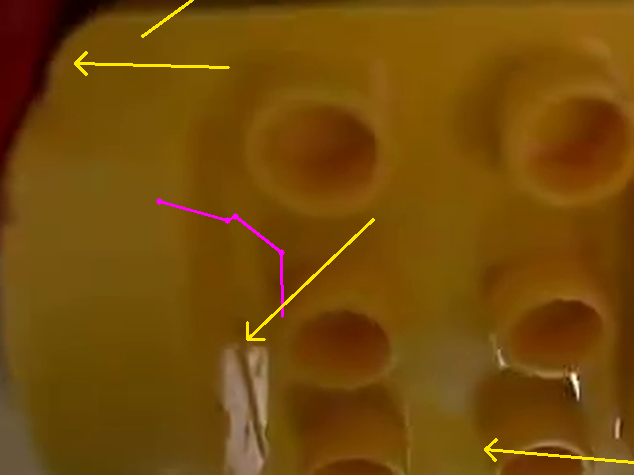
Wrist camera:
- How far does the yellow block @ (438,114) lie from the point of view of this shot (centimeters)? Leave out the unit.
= 5.5
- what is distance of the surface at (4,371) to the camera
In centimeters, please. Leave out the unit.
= 10.1
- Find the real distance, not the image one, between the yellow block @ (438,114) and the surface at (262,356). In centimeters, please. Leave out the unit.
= 2.6
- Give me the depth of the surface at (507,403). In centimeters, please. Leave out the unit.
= 6.7
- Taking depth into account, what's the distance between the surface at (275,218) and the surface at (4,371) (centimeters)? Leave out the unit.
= 5.7
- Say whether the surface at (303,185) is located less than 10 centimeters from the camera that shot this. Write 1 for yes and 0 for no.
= 1
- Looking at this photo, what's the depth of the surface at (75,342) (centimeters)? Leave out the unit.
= 5.6
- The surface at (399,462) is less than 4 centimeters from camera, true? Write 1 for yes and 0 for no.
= 0
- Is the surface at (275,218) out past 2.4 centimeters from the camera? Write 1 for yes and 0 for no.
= 1
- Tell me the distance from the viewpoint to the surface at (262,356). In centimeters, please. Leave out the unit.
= 6.7
